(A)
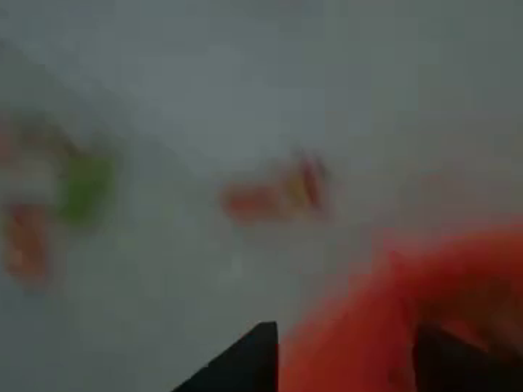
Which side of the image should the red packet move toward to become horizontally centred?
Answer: right
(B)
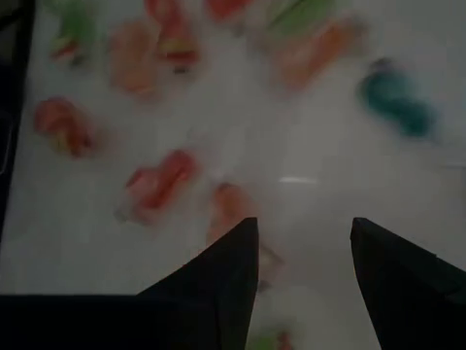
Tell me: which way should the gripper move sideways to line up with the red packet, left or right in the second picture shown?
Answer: left
